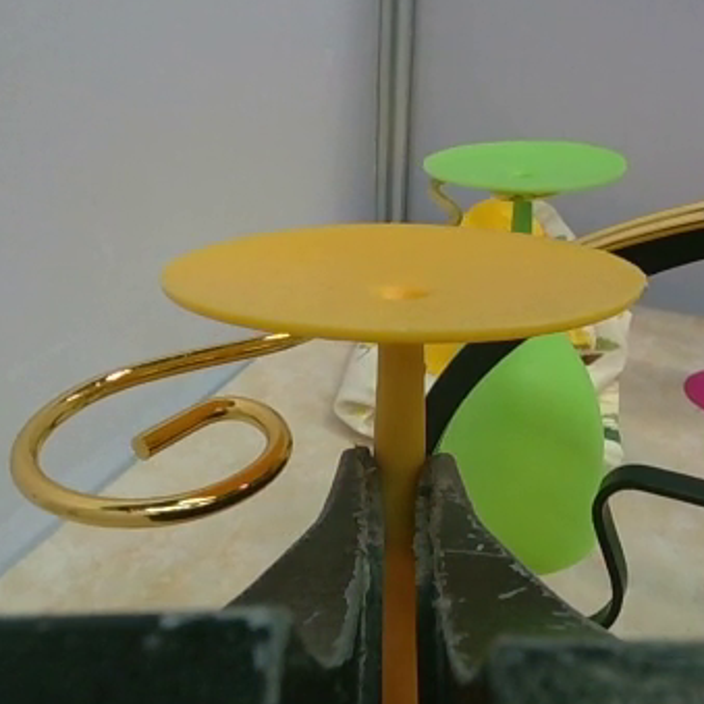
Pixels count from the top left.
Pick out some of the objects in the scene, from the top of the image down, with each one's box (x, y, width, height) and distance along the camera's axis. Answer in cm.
green wine glass: [424, 141, 203, 92], 28.7 cm
white cloth: [334, 201, 297, 268], 62.5 cm

